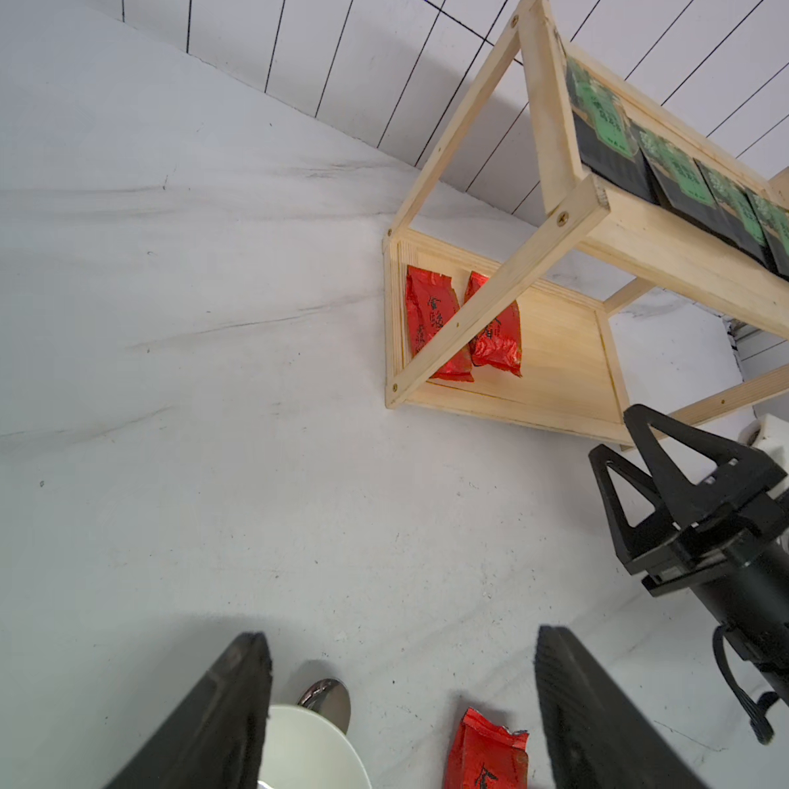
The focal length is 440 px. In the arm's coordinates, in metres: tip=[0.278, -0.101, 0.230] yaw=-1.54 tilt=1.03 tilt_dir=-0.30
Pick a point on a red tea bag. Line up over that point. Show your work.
Red tea bag: pixel (490, 751)
Going straight down, the gripper lands at: (219, 642)
Offset right in the picture: about 0.178 m
Offset up in the picture: about -0.061 m
Picture right, in the arm's axes = (cos(yaw), sin(yaw)) = (cos(-1.54), sin(-1.54)) = (0.031, -1.000)
Picture up, in the arm's axes = (-sin(yaw), cos(yaw)) = (1.000, 0.031)
Move = offset right * picture right + offset up * picture up = 0.178 * (0.031, -1.000) + (-0.061) * (1.000, 0.031) = (-0.055, -0.180) m
Target = tip + move = (0.278, -0.101) + (-0.055, -0.180) = (0.223, -0.281) m
Distance to move = sqrt((-0.055)^2 + (-0.180)^2) = 0.188 m
Already lined up (within 0.02 m)? 0.188 >= 0.02, so no
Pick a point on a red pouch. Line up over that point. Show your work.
Red pouch: pixel (429, 297)
Going straight down, the gripper lands at: (219, 642)
Offset right in the picture: about 0.125 m
Offset up in the picture: about 0.251 m
Picture right, in the arm's axes = (cos(yaw), sin(yaw)) = (cos(-1.54), sin(-1.54)) = (0.031, -1.000)
Picture up, in the arm's axes = (-sin(yaw), cos(yaw)) = (1.000, 0.031)
Move = offset right * picture right + offset up * picture up = 0.125 * (0.031, -1.000) + 0.251 * (1.000, 0.031) = (0.255, -0.117) m
Target = tip + move = (0.278, -0.101) + (0.255, -0.117) = (0.533, -0.218) m
Distance to move = sqrt(0.255^2 + (-0.117)^2) = 0.281 m
Already lined up (within 0.02 m)? 0.281 >= 0.02, so no
